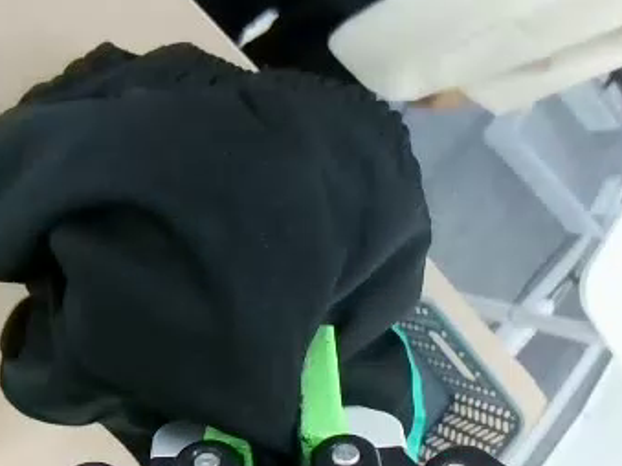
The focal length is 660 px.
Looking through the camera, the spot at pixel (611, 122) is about 1.993 m away.
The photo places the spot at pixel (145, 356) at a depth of 0.122 m.
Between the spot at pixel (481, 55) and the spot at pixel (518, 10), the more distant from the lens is the spot at pixel (481, 55).
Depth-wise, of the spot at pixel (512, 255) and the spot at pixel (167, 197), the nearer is the spot at pixel (167, 197).
